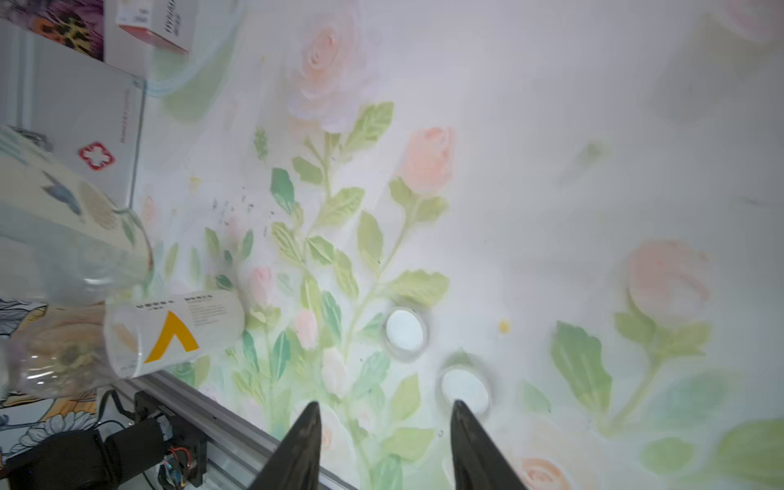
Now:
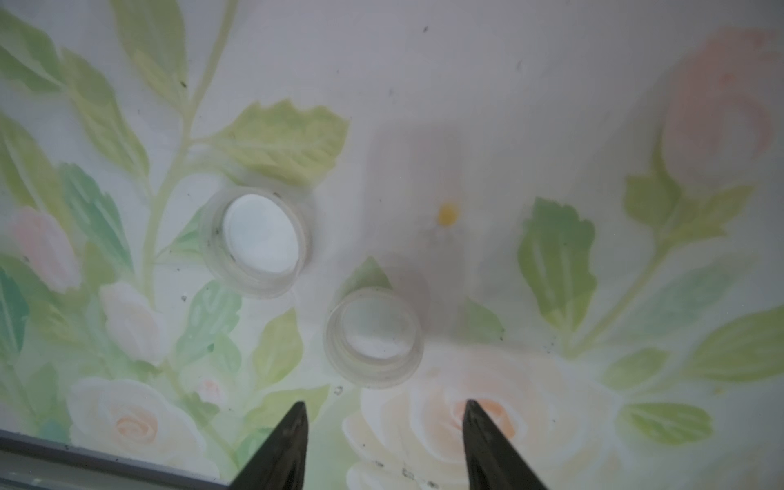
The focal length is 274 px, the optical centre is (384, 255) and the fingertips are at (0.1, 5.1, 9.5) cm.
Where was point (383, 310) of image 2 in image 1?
[468, 380]
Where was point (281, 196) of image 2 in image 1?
[416, 311]
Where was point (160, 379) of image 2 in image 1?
[340, 407]
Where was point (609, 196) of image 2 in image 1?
[604, 323]
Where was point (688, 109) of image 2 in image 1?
[642, 277]
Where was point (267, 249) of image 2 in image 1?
[406, 337]
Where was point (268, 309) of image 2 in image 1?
[403, 371]
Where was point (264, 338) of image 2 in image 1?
[399, 389]
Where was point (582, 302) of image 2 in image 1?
[604, 391]
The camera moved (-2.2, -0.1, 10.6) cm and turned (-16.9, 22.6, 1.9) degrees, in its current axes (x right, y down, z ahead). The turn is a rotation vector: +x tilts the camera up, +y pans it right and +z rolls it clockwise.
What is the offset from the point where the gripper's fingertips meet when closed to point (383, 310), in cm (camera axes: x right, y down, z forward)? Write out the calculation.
In image 1: (468, 380)
Lens distortion: small, but non-square pixels can throw off triangulation
Estimated depth ≈ 11.9 cm
Right of the camera ≈ -0.1 cm
Down from the camera ≈ 2.2 cm
From the fingertips = (right, down, depth) − fingertips = (-0.1, 2.2, 11.9) − (0.1, 5.1, 9.5) = (-0.2, -2.9, 2.4) cm
Between the fingers? no
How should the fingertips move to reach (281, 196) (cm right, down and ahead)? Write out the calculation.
In image 1: (416, 311)
Lens distortion: small, but non-square pixels can throw off triangulation
Estimated depth ≈ 10.9 cm
Right of the camera = (x − centre x) × depth / focal length = (281 − 384) × 10.9 / 274 = -4.1 cm
Down from the camera = (y − centre y) × depth / focal length = (196 − 255) × 10.9 / 274 = -2.3 cm
From the fingertips = (right, down, depth) − fingertips = (-4.1, -2.3, 10.9) − (0.1, 5.1, 9.5) = (-4.2, -7.4, 1.4) cm
Between the fingers? no
